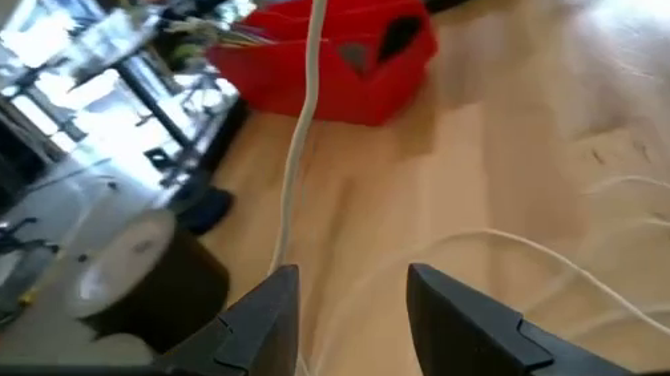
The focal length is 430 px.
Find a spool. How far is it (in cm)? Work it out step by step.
Location: (149, 292)
Endpoints: (100, 336), (199, 242)
Apparent size = sqrt((199 - 100)**2 + (336 - 242)**2) = 137 px
True size ~ 9.9 cm
Distance = focal length * true size / apparent size = 430 * 9.9 / 137 = 31.1 cm
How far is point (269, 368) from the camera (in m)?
0.071
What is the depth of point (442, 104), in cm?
39.8
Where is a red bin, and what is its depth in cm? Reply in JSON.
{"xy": [364, 96], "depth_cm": 39.3}
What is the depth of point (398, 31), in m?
0.399
